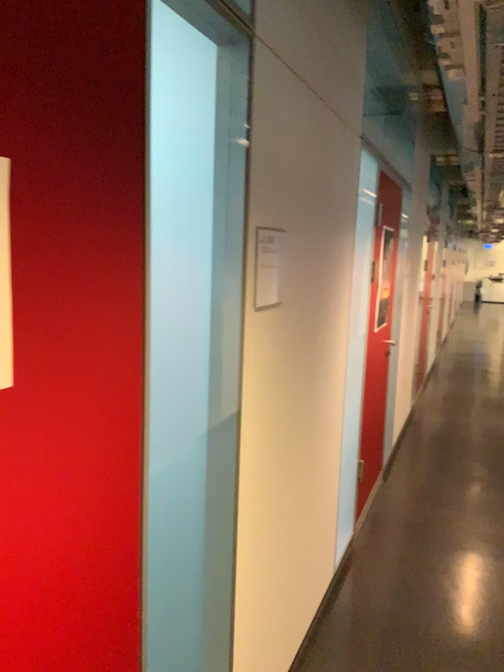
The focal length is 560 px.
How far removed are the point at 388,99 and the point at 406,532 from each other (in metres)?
3.07

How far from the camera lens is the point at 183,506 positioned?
1414 mm

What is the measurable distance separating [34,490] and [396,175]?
3867 millimetres

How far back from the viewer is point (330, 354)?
2.31 metres

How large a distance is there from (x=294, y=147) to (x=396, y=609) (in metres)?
2.17

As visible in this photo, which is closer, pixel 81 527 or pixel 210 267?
pixel 81 527

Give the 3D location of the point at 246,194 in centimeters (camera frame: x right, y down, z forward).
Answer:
(-1, -33, 140)

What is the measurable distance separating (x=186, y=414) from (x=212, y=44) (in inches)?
35.0

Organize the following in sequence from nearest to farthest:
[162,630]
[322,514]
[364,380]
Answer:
[162,630] < [322,514] < [364,380]

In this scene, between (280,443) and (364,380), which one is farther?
(364,380)

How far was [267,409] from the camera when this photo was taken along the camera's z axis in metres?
1.70

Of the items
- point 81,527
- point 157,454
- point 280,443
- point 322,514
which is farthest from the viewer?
point 322,514

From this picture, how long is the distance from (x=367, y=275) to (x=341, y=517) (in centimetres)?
124

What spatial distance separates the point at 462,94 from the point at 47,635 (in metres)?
2.37

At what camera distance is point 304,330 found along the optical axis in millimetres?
1941

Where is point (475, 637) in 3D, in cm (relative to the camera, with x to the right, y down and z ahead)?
(99, 136, 249)

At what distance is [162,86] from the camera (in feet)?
3.66

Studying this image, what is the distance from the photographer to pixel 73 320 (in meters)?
0.82

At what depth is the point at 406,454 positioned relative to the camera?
4781 mm

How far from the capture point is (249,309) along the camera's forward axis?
4.76ft

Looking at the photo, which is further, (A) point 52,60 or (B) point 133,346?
(B) point 133,346

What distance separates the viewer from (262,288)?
1.54 metres

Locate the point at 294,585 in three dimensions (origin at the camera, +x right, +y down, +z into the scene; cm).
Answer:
(16, 94, 207)
